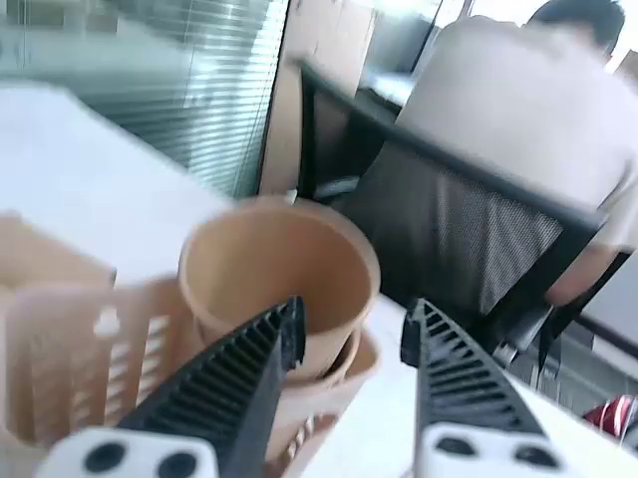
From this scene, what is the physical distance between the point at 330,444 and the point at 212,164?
38.11 inches

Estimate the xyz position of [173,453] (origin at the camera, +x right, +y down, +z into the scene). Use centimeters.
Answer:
(-2.3, 3.6, 7.4)

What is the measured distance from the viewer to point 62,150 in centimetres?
52.3

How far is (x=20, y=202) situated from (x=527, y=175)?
63.9cm

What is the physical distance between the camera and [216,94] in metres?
1.10

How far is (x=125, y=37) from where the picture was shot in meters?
0.85

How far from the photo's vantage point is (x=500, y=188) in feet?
1.85

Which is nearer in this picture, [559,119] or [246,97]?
[559,119]

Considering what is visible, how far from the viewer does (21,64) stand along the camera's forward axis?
733 millimetres

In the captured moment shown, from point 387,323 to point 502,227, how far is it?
24.5cm

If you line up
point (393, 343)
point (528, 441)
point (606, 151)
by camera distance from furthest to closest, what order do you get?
point (606, 151) → point (393, 343) → point (528, 441)

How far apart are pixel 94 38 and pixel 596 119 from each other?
0.82m

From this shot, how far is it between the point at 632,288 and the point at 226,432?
7.321 ft

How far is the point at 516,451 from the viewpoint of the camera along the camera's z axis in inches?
2.99

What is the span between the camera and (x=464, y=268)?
2.185ft

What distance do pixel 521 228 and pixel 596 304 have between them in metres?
1.69

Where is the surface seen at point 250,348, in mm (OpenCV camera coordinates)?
(-15, 27, 108)

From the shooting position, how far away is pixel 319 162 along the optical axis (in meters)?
0.76

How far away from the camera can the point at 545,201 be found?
54.3 centimetres

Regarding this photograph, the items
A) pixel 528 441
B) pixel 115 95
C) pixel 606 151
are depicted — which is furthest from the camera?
pixel 115 95

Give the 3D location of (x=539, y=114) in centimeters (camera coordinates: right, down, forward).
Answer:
(32.3, -17.1, 65.0)

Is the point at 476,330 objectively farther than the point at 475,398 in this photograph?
Yes
